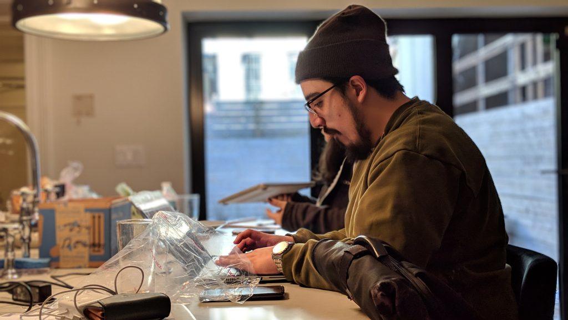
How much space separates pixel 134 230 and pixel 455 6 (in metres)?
2.73

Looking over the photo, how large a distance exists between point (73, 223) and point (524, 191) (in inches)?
152

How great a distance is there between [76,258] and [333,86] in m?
0.82

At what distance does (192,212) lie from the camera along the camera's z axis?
2279 millimetres

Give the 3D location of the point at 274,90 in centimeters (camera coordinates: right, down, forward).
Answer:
(-6, -45, 367)

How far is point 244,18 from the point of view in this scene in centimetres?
347

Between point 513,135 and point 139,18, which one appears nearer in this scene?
point 139,18

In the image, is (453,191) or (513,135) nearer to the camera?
(453,191)

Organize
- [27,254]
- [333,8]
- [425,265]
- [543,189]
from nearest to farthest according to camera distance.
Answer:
1. [425,265]
2. [27,254]
3. [333,8]
4. [543,189]

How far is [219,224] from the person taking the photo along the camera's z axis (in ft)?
5.88

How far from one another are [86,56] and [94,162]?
610 millimetres

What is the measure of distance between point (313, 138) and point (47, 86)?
161cm

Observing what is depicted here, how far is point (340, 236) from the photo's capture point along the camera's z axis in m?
1.42

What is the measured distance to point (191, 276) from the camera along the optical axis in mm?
1062

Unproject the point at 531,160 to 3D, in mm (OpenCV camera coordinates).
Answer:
(1894, 6, 4316)

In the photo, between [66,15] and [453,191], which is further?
[66,15]

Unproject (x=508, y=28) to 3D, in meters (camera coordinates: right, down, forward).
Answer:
(1.41, -0.82, 3.53)

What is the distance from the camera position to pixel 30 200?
1.70 m

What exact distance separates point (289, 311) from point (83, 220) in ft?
2.53

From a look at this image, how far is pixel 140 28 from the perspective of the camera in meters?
1.99

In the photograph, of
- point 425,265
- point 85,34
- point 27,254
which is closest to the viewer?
point 425,265

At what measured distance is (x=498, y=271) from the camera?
108 cm

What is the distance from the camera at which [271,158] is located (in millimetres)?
3693
